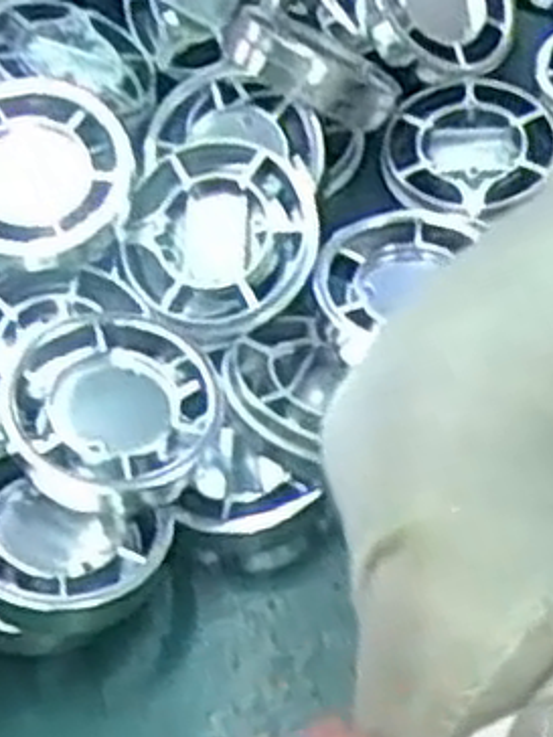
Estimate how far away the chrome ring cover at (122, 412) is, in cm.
25.4
